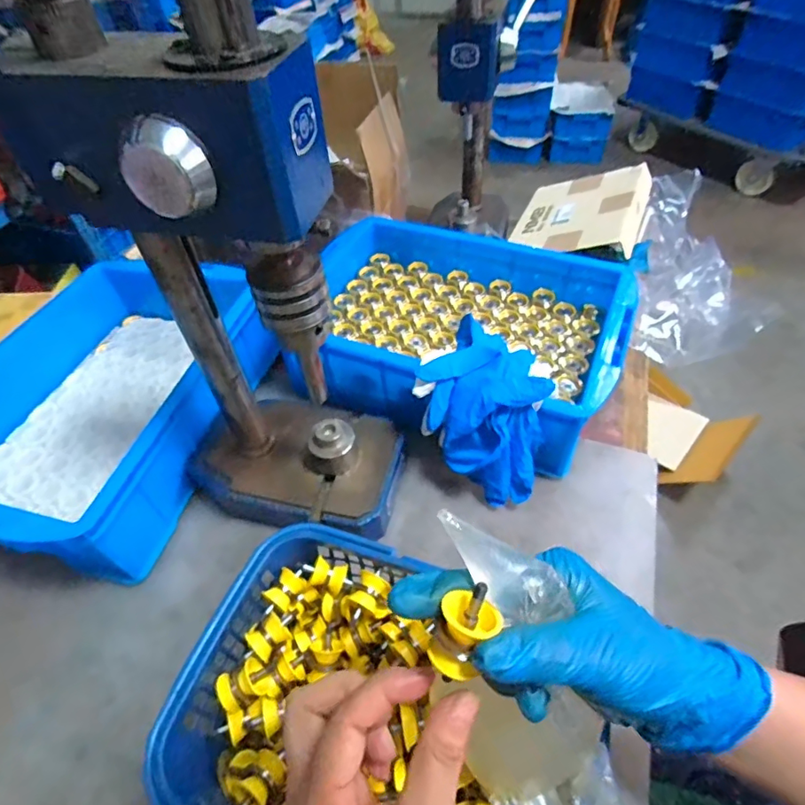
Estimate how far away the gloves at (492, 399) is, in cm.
47.4
